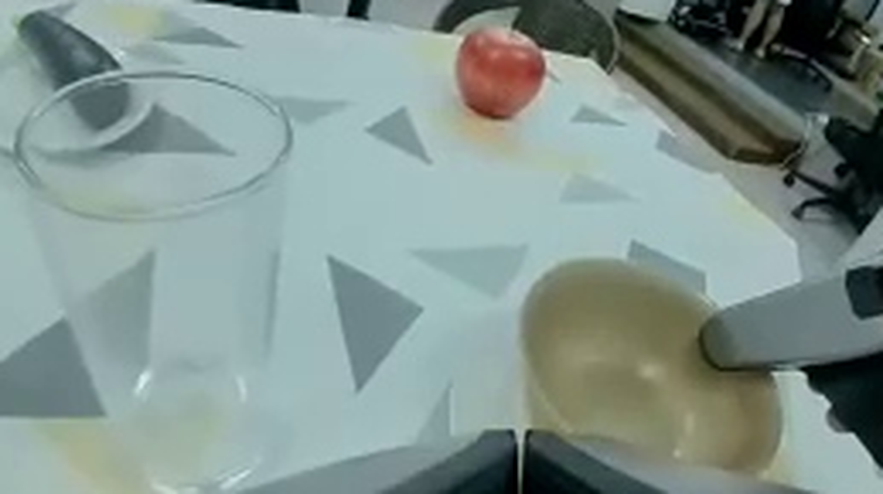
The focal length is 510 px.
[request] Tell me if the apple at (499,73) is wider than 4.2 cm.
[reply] yes
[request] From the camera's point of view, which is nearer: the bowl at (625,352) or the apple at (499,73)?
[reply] the bowl
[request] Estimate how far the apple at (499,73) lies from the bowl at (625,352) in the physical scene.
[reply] 26.6 cm
